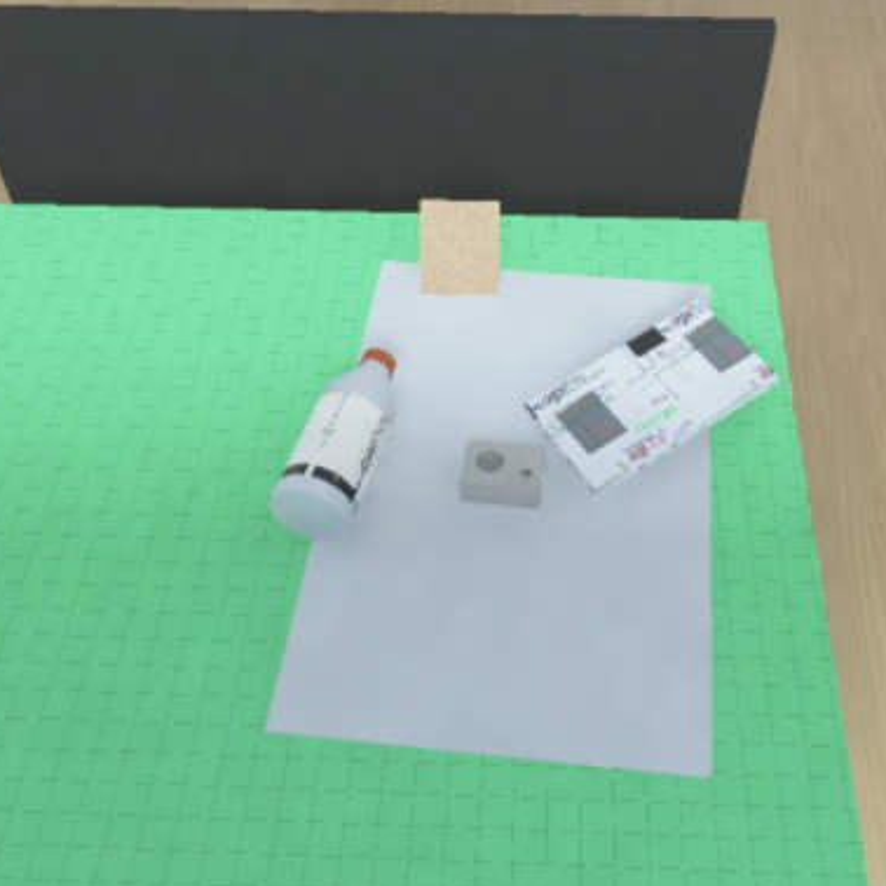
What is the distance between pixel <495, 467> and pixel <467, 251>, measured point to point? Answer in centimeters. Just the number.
25

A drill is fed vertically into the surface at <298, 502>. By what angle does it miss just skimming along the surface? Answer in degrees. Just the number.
1

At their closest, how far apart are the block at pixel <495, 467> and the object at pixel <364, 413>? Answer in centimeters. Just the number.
7

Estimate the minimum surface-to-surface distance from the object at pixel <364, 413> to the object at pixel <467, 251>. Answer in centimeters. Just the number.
12

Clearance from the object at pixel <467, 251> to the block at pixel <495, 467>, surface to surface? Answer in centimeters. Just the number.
20

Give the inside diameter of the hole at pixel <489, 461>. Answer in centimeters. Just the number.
2

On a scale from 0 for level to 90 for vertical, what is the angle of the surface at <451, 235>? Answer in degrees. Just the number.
53

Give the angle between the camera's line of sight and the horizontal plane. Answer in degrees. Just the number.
51

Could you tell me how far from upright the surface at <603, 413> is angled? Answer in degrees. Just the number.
81

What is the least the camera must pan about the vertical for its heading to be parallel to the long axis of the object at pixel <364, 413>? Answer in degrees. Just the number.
20

